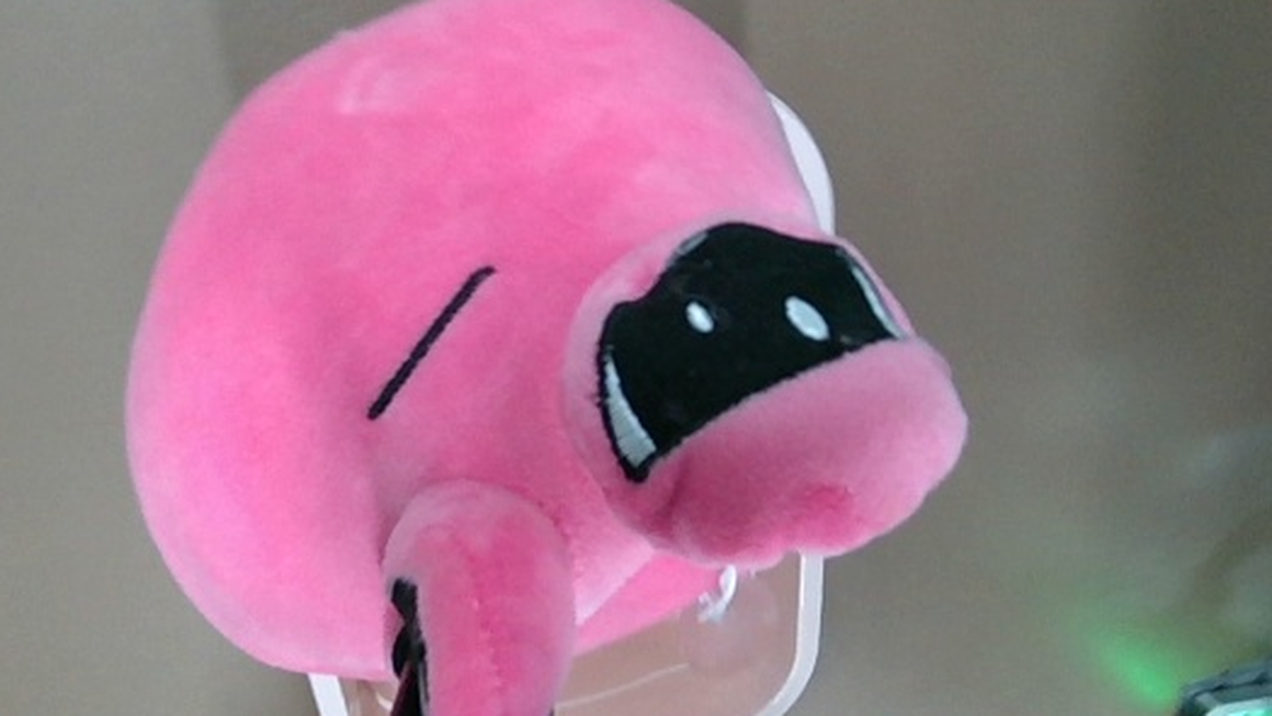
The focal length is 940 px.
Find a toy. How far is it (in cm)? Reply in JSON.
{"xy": [510, 336], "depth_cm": 15.9}
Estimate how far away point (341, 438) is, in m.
0.169
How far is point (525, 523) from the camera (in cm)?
14.8
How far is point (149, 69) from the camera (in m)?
0.428
